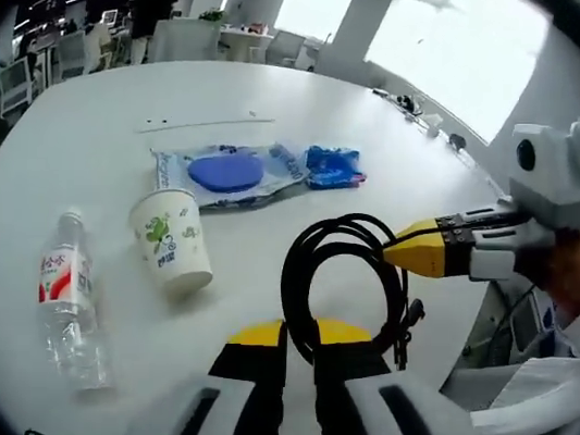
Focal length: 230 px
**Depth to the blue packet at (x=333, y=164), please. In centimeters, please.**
39.8 centimeters.

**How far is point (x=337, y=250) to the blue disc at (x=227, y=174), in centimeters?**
20.1 centimeters.

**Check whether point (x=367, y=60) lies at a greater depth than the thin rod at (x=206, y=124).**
Yes.

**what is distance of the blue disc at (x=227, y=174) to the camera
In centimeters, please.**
30.2 centimeters.

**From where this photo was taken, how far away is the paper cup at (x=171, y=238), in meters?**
0.166 meters.

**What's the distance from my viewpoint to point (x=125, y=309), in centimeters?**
16.1 centimeters.

